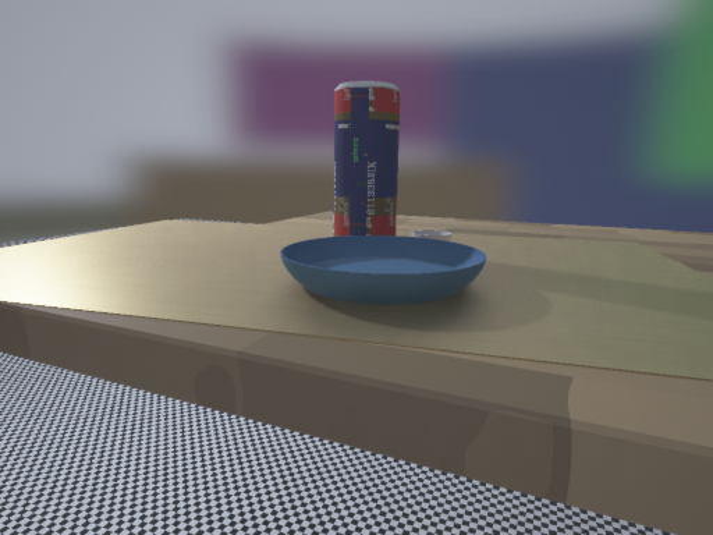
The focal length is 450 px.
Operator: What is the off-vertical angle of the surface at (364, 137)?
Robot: 0°
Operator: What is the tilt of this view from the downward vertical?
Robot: 77°
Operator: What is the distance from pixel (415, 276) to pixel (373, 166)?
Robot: 15 centimetres
